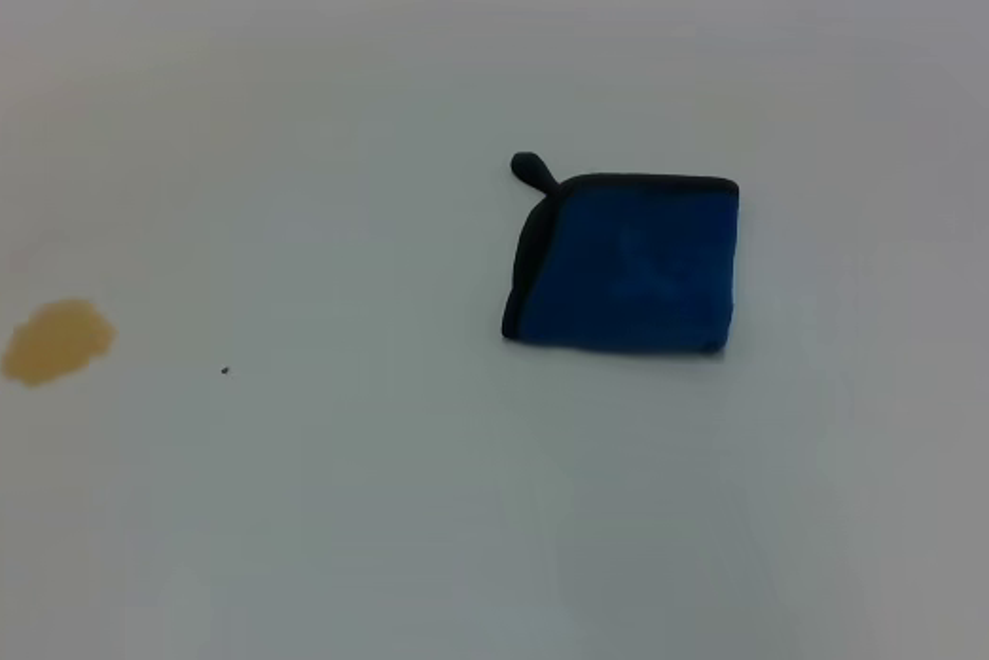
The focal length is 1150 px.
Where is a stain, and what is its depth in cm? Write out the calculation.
Pixel: (67, 332)
Endpoints: (15, 378), (95, 311)
Span in pixels = sqrt((95 - 15)^2 + (378 - 311)^2) = 104 px
True span ≈ 5.5 cm
Distance from the camera = focal length * true span / span in pixels = 1150 * 5.5 / 104 = 60.8 cm
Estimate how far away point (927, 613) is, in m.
0.503
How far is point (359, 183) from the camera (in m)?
0.665
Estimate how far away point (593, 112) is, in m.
0.683
